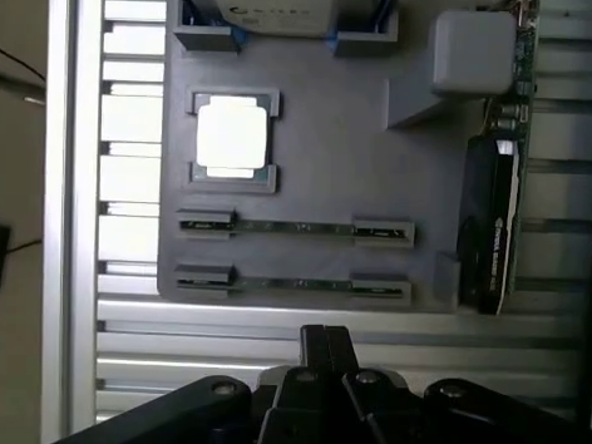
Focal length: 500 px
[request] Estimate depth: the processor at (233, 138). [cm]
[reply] 29.9 cm
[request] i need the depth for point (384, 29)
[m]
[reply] 0.277 m
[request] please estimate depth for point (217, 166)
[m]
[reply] 0.300 m
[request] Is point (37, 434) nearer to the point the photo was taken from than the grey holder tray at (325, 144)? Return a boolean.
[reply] false
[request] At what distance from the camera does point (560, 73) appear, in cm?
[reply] 31.6 cm
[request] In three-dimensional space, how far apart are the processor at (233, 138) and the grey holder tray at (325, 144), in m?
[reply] 0.058 m
